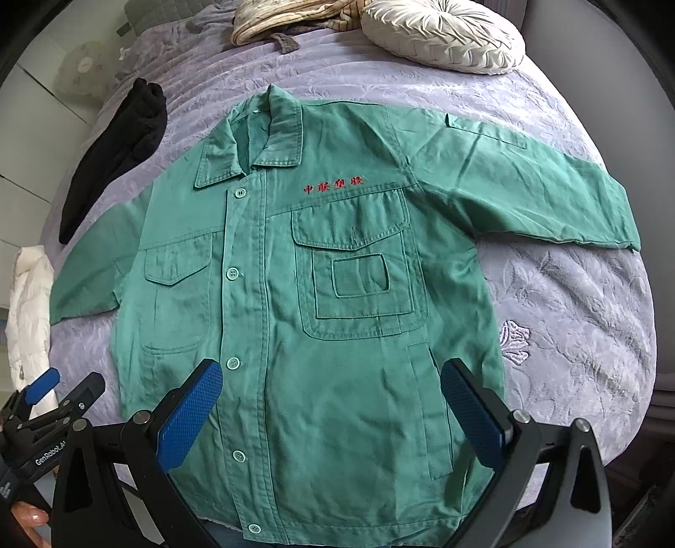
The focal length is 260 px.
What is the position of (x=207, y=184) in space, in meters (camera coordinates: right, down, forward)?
(-0.184, -0.148, 0.321)

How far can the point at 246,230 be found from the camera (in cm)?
29.3

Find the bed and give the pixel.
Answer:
(569, 316)

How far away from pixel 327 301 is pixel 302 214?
100mm

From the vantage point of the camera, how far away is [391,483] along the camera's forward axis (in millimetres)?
186

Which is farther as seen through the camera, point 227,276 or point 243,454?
point 227,276

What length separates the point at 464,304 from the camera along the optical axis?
23.7 cm

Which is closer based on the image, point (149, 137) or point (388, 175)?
point (388, 175)

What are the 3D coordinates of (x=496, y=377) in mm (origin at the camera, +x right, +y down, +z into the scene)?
(152, 85, 203)

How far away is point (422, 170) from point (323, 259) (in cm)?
15.7

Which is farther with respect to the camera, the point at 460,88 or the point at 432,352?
the point at 460,88

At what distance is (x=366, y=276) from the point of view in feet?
0.863

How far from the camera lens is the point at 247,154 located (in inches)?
12.33

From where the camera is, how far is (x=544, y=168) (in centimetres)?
25.5

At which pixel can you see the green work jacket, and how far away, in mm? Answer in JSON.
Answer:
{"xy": [295, 295], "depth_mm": 271}

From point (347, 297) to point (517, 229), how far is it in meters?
0.206

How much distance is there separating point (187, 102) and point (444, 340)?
2.150 feet

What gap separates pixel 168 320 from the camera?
0.284 meters

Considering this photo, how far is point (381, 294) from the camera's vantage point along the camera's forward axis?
0.258m
